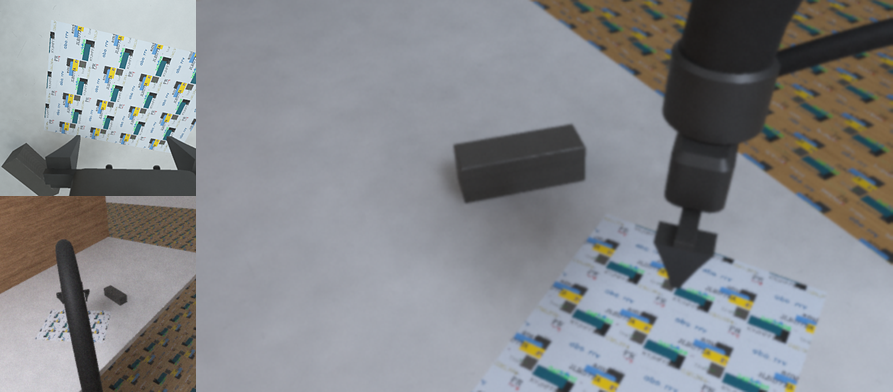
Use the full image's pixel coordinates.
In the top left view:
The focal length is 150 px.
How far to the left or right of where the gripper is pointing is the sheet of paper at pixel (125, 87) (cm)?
1.8 cm right or so.
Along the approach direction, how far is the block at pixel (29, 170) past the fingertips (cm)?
8.5 cm ahead.
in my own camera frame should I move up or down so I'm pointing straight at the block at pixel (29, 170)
Go down to aim at the block at pixel (29, 170).
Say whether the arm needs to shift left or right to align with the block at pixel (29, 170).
Going by the photo, left.
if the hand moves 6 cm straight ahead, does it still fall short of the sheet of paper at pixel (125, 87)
yep
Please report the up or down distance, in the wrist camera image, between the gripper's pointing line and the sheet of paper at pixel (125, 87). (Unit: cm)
I'd say 1.4 cm up.
